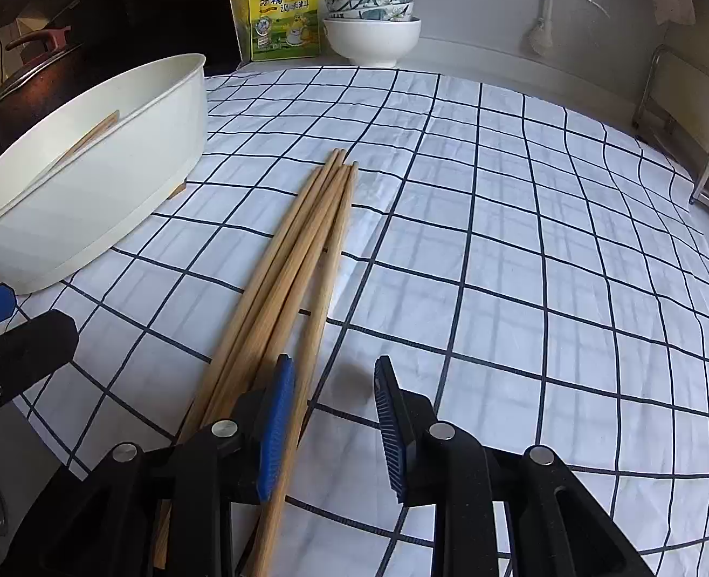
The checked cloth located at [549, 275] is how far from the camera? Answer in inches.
6.4
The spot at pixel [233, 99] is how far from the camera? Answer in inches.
12.7
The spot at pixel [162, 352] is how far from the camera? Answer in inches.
5.3
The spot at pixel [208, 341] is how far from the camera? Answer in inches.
5.5
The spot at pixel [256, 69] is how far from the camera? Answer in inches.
16.8
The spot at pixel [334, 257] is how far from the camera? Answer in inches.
6.5
